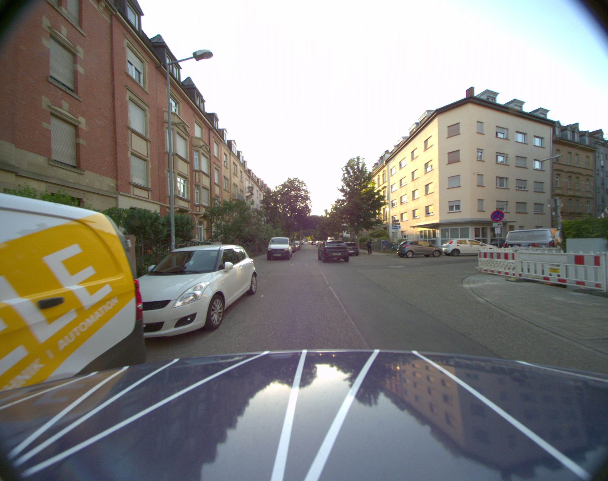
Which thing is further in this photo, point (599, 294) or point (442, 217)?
point (442, 217)

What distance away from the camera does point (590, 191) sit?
31632mm

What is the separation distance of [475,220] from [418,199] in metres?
8.17

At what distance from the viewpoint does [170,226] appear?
8784 millimetres

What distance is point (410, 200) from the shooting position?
1260 inches

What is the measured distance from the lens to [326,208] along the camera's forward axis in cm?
5581

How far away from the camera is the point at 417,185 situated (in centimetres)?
2994

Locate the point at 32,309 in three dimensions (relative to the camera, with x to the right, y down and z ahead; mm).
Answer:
(-1614, 407, 1273)

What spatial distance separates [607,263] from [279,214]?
44004 millimetres

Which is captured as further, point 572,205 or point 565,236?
point 572,205

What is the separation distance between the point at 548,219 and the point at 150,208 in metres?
45.0

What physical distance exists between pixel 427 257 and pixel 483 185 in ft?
41.5

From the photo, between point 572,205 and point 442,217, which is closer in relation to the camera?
point 442,217

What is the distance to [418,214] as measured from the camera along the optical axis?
3002cm

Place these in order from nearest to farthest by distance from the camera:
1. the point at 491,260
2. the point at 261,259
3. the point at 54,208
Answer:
the point at 54,208
the point at 491,260
the point at 261,259

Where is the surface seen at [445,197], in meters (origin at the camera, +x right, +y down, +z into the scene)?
(16.35, -4.88, 24.54)

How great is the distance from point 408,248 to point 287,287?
45.5ft

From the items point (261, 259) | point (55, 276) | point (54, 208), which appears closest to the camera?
point (55, 276)

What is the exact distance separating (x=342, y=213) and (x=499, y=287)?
53.2 feet

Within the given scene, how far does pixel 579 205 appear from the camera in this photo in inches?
1212

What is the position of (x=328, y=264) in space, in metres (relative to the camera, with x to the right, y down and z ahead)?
(1.66, 1.59, 14.17)

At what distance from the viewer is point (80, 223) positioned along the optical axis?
4932 millimetres

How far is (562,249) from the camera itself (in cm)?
715
